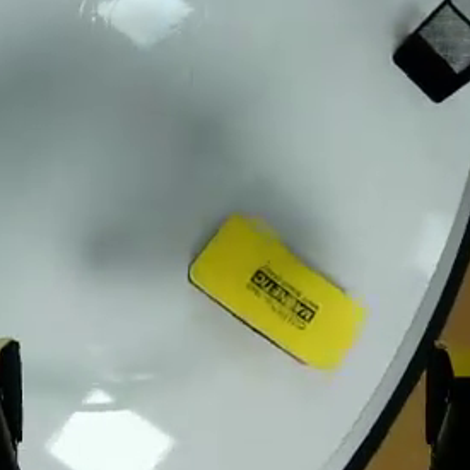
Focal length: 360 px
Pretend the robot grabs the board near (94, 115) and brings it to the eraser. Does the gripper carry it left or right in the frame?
right

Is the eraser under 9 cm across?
yes

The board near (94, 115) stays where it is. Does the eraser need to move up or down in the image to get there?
up

